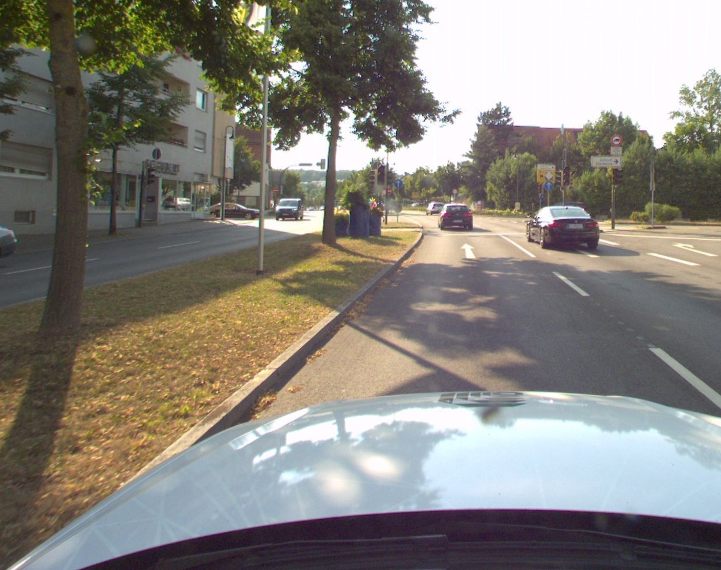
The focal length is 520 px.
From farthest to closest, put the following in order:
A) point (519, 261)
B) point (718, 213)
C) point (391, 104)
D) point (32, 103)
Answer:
point (718, 213) → point (32, 103) → point (391, 104) → point (519, 261)

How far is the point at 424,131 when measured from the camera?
16723 mm

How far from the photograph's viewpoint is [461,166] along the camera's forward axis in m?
66.7

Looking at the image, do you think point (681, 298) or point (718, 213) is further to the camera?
point (718, 213)

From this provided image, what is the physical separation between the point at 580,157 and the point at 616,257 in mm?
57242

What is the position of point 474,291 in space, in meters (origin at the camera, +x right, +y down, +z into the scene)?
(1.95, 0.12, 8.69)

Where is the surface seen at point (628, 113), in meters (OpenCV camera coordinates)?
(33.96, -21.10, 58.12)

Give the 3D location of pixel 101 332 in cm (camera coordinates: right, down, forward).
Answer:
(-250, 41, 608)

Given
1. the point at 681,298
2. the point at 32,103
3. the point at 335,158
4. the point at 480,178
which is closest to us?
the point at 681,298

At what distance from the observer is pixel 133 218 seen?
30369mm

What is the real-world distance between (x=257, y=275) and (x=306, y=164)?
5711cm

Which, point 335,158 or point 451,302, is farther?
point 335,158

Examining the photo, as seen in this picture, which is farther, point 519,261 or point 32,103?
point 32,103

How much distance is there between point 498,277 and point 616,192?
38544mm

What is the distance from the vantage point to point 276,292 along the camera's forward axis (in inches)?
345

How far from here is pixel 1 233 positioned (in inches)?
568

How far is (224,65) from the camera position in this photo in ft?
21.9

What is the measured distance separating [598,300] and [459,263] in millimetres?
5537

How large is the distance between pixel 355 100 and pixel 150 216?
21.0 meters

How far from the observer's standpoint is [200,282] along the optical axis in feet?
33.4

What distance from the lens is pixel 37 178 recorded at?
78.4 feet

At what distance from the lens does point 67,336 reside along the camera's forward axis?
600 centimetres

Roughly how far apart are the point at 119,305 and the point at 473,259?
26.7ft
